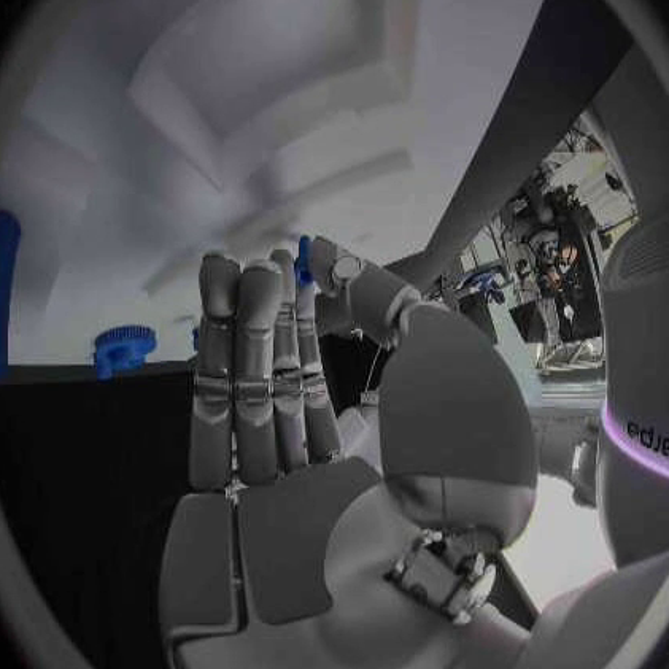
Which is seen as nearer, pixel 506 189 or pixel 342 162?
pixel 342 162

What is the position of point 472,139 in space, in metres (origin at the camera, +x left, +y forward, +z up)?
(-0.080, 0.090, 0.094)

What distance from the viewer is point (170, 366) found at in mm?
309

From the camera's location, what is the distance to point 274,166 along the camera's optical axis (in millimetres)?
78

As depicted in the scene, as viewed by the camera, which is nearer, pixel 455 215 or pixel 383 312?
pixel 383 312

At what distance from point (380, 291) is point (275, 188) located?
63mm

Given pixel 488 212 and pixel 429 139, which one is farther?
pixel 488 212

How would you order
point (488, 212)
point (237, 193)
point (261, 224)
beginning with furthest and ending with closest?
point (488, 212), point (261, 224), point (237, 193)

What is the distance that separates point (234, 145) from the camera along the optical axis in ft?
0.19

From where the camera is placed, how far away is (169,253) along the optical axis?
9.4cm

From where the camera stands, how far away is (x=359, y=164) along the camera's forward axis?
0.09 meters

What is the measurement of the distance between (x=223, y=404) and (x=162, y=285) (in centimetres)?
9.3

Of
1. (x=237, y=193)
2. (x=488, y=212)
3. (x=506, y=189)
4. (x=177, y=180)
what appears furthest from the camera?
(x=488, y=212)

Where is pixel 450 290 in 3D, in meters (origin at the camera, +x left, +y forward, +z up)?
(-0.662, 1.102, 0.206)

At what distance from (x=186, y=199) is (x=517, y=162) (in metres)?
0.23

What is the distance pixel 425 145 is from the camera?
9.1cm

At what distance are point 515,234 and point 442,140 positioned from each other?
2.35 m

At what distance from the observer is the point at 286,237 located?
126mm

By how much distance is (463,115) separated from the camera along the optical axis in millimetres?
74

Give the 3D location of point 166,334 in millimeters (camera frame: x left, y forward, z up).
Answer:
(176, 184, 0)

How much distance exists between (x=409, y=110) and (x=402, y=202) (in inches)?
2.68

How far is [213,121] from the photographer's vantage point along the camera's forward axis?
0.05 m

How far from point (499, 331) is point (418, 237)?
9.696ft
